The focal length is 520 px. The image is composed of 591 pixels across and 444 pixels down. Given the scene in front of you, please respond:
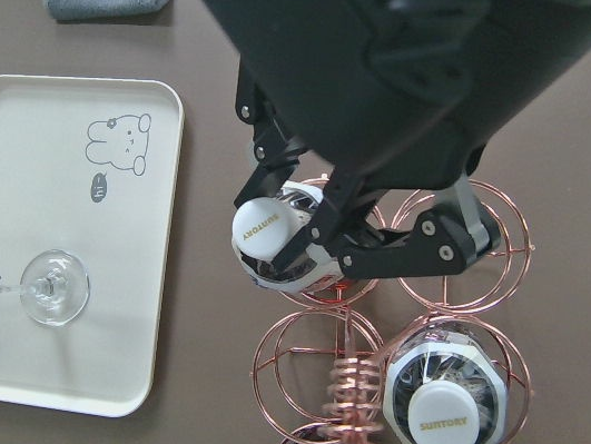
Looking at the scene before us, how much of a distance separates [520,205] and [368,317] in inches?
6.32

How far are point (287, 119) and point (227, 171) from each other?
0.371 metres

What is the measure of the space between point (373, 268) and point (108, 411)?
35.3cm

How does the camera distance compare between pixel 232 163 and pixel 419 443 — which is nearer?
pixel 419 443

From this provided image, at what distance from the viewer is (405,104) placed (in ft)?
0.334

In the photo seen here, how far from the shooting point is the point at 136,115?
49.7 cm

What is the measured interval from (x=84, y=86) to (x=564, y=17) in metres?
0.490

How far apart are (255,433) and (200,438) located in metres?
0.049

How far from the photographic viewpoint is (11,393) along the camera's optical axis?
484 millimetres

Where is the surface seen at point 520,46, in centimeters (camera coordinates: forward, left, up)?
(10.9, -4.8, 3.7)

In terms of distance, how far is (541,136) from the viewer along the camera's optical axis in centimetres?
44.1

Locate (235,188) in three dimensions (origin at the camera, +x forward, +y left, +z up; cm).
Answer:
(47.6, 5.5, 3.1)

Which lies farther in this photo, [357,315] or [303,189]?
[357,315]

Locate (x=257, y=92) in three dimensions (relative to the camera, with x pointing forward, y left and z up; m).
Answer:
(0.243, 0.018, 0.061)

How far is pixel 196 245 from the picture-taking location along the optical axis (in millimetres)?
476

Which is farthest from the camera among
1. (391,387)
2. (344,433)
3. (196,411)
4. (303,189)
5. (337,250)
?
(196,411)

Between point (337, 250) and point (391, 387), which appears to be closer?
point (337, 250)

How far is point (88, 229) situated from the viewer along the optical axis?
1.614 feet

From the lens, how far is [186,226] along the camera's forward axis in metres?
0.480

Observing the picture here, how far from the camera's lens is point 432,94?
0.337ft

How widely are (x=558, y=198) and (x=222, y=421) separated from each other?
346 millimetres

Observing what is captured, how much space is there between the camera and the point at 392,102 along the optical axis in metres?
0.101

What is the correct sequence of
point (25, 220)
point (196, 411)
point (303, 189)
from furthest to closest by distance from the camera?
point (25, 220) > point (196, 411) > point (303, 189)
